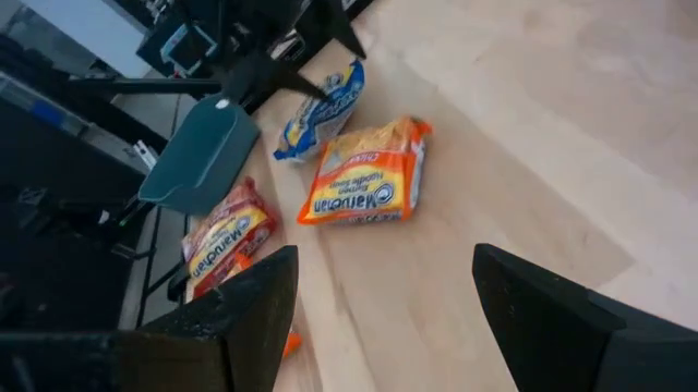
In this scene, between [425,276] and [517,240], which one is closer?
[517,240]

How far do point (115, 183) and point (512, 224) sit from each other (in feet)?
10.87

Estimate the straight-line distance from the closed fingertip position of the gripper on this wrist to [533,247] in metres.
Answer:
0.18

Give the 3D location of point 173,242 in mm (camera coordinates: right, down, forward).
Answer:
(-1347, 333, 2678)

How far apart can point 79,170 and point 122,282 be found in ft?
2.99

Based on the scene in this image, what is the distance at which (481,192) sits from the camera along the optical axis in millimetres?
287

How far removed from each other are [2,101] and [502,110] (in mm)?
3373

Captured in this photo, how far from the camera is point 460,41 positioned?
400mm

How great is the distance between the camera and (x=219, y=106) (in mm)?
610

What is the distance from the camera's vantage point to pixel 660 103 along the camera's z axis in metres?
0.24

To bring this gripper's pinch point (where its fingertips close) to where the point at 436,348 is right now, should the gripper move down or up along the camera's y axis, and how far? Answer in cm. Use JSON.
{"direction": "down", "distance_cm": 8.7}

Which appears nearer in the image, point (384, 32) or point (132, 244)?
point (384, 32)

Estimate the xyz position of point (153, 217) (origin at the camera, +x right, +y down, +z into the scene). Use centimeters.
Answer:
(-181.9, 17.1, 323.2)

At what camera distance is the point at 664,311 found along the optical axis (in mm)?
185

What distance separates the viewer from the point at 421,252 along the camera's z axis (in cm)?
29.2

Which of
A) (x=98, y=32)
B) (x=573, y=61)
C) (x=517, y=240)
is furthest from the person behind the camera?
(x=98, y=32)

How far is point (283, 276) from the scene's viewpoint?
0.09m

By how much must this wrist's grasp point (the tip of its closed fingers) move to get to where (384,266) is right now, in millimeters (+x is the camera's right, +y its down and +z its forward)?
(19, 40, 199)

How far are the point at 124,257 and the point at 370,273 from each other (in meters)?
3.15

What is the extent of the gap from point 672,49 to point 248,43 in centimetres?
34.2

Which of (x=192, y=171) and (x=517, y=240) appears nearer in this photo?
(x=517, y=240)

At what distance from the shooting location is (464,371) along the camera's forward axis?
22.8 cm

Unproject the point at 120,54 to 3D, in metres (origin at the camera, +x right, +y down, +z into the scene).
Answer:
(-2.871, -1.797, 4.357)

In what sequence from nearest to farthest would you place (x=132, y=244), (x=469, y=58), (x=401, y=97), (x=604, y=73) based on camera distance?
1. (x=604, y=73)
2. (x=469, y=58)
3. (x=401, y=97)
4. (x=132, y=244)

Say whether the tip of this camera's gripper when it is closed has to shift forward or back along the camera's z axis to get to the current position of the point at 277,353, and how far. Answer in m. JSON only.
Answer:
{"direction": "back", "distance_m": 0.024}

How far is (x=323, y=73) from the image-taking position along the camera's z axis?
0.57m

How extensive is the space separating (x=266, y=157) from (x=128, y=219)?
1.346ft
